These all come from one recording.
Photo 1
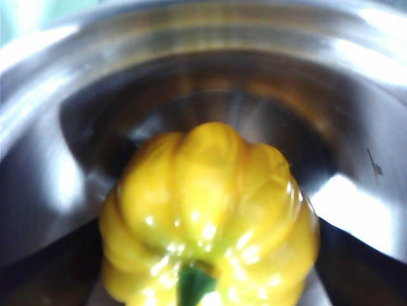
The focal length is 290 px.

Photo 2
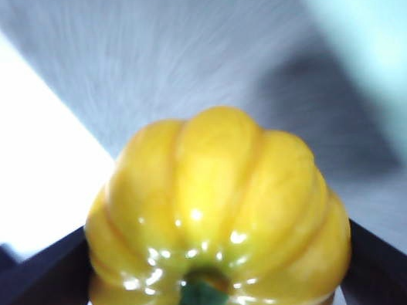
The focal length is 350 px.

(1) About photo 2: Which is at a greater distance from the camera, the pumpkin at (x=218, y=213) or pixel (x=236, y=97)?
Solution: Pixel (x=236, y=97)
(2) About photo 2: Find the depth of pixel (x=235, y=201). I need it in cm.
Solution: 7.8 cm
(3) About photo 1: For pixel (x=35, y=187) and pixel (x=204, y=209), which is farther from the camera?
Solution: Pixel (x=35, y=187)
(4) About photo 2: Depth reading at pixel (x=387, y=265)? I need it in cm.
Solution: 8.4 cm
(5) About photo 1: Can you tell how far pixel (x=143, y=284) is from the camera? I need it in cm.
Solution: 8.4 cm
